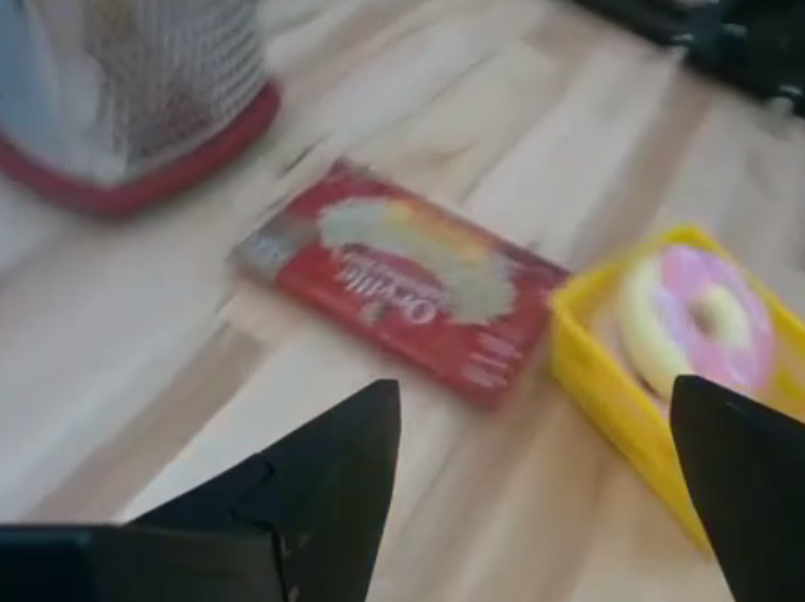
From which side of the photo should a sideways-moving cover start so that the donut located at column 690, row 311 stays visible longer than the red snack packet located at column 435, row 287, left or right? left
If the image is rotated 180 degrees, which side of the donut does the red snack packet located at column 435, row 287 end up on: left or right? right
